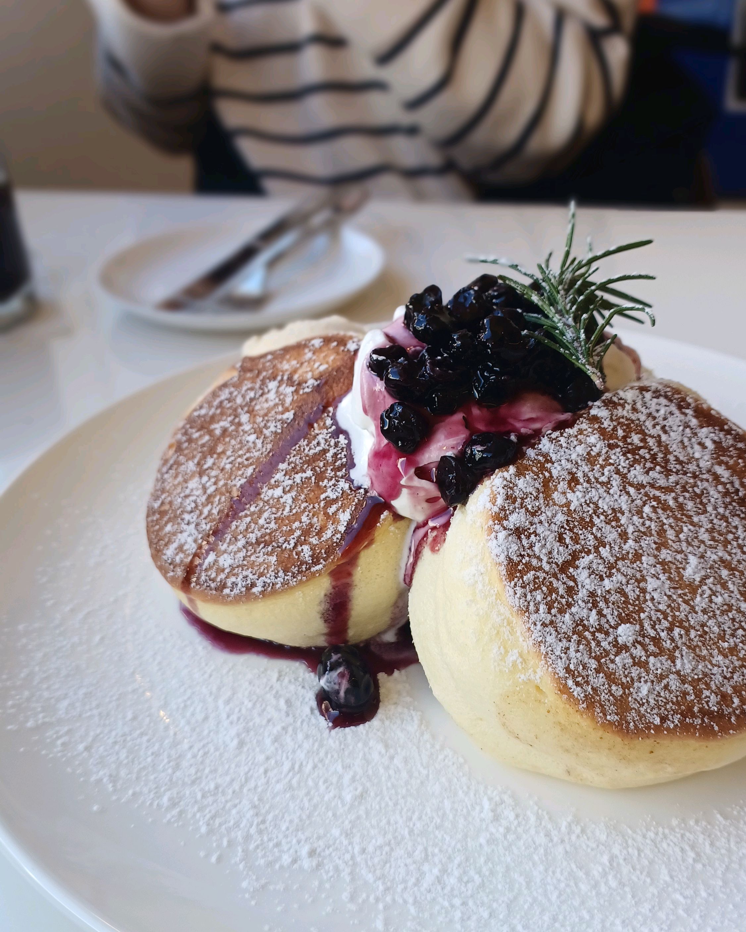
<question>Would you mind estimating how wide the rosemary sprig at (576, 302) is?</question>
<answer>approximately 4.2 cm</answer>
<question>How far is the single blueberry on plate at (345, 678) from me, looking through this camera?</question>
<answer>approximately 31.7 cm</answer>
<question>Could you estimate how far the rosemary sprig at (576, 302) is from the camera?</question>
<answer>approximately 32.3 cm</answer>
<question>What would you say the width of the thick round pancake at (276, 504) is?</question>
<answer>approximately 7.9 cm</answer>
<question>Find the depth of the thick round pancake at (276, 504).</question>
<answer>approximately 33.1 cm</answer>
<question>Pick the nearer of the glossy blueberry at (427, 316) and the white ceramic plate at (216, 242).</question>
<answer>the glossy blueberry</answer>
